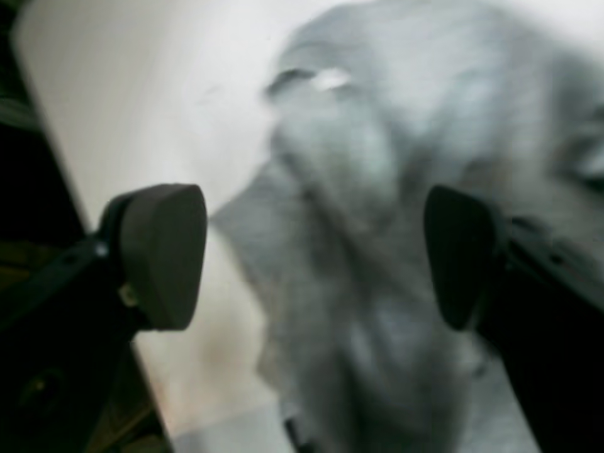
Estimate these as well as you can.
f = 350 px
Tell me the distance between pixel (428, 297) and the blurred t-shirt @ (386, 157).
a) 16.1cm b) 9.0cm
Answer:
b
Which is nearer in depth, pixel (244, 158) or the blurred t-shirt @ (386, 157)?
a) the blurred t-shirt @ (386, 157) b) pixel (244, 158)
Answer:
a
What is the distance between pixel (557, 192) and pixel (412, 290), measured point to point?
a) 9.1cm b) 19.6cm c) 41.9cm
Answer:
a
